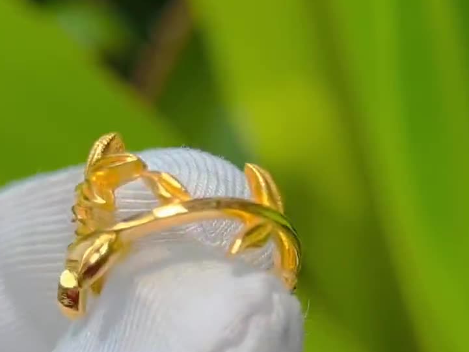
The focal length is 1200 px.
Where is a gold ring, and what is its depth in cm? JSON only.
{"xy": [168, 214], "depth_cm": 10.1}
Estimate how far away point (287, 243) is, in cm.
10.5
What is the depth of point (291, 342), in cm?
10.2
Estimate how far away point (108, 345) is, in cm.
10.7
